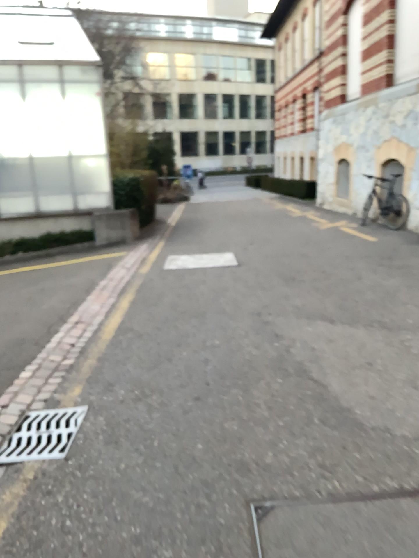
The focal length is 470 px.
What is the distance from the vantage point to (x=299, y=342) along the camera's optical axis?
3.74m

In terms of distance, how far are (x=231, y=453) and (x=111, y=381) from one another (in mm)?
1193

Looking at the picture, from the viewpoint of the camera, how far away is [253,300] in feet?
16.2

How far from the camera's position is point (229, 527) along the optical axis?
1.83m

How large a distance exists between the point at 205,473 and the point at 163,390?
93cm

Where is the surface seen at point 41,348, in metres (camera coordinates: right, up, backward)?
(-1.38, -0.63, -3.90)

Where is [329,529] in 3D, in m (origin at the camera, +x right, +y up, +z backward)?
(0.47, -0.99, -1.82)

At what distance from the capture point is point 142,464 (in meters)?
2.28

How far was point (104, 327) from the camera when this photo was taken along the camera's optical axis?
171 inches

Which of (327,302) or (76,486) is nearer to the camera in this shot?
(76,486)

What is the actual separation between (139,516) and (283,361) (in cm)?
171

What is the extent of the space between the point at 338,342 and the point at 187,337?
123 cm

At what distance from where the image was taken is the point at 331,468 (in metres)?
2.18

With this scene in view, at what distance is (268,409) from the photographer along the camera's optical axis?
108 inches

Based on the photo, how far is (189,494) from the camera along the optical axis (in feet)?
6.68

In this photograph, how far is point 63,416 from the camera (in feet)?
9.12

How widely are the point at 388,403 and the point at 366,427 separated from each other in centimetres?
30

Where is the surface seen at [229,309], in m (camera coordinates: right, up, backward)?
(0.20, -0.37, -4.70)

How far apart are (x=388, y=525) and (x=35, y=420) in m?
1.95
